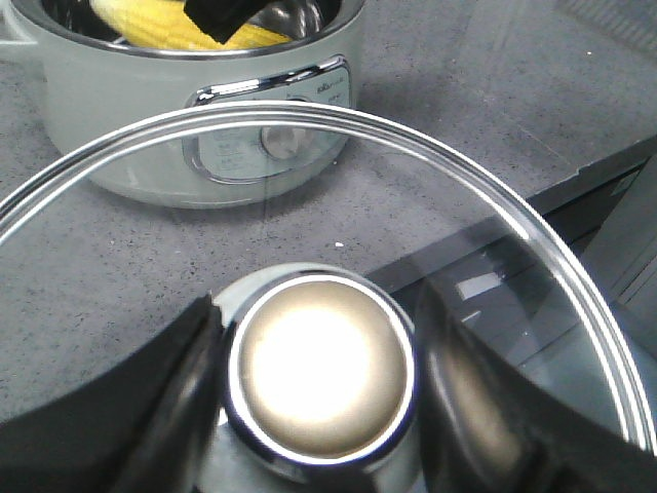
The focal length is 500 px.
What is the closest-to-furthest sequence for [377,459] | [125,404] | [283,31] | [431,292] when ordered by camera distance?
1. [125,404]
2. [377,459]
3. [431,292]
4. [283,31]

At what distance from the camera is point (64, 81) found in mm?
303

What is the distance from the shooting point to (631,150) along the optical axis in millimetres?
494

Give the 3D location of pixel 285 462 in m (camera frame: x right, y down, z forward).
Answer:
(-0.008, 0.045, 0.095)

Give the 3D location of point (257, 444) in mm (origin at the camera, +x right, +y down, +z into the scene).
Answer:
(-14, 42, 96)

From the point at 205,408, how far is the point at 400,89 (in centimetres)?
46.8

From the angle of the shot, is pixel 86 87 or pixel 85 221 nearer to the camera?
pixel 86 87

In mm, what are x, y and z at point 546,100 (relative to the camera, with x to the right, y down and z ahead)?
(228, -130, 532)

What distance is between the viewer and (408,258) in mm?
371

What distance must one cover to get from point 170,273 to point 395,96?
295mm

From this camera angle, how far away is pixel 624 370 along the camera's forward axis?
171 millimetres

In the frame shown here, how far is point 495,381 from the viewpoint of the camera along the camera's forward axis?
0.277ft

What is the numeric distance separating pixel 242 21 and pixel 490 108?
0.29m

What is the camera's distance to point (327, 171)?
426 mm

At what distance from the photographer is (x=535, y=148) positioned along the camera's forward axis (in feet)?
1.55

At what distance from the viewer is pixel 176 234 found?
0.36 m

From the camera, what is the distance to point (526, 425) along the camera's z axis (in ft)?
0.24

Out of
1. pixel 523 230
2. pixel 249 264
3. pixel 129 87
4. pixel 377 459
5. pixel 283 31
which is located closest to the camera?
pixel 377 459

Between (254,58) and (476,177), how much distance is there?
6.02 inches

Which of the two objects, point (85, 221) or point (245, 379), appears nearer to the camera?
point (245, 379)

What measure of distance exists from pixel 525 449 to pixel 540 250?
136 millimetres

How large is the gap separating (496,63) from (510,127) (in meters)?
0.12

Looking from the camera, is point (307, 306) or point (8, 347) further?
point (8, 347)
